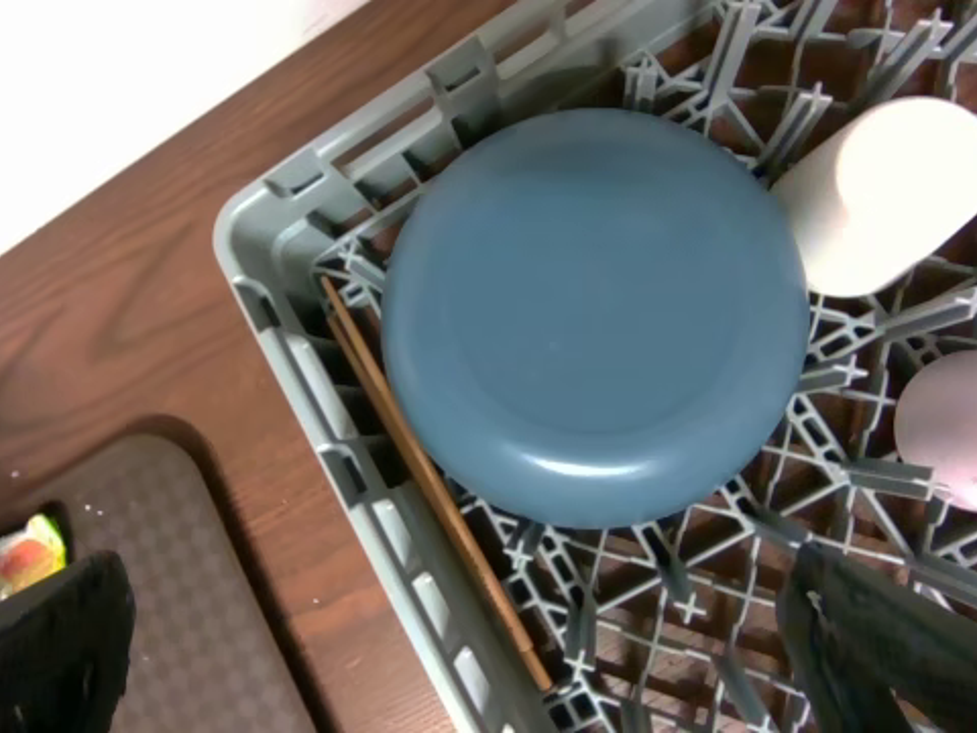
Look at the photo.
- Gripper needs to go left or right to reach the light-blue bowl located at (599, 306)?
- right
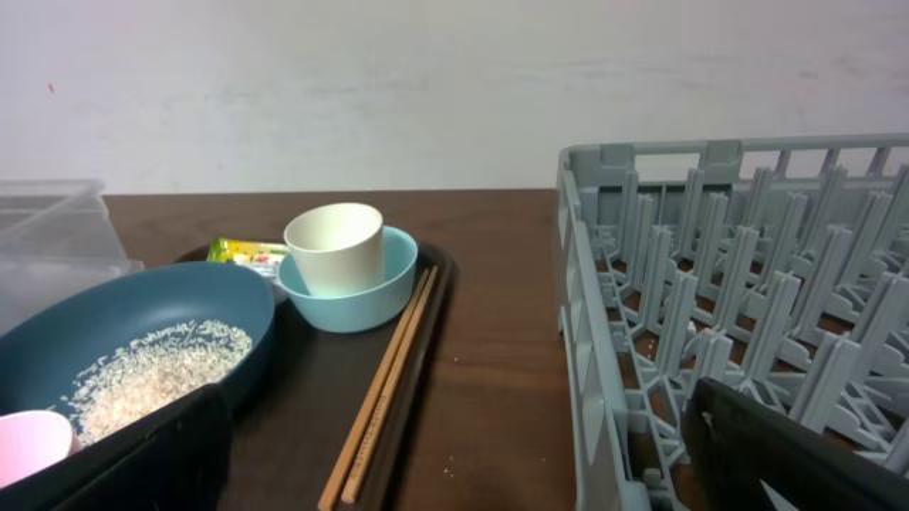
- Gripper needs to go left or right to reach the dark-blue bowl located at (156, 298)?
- left
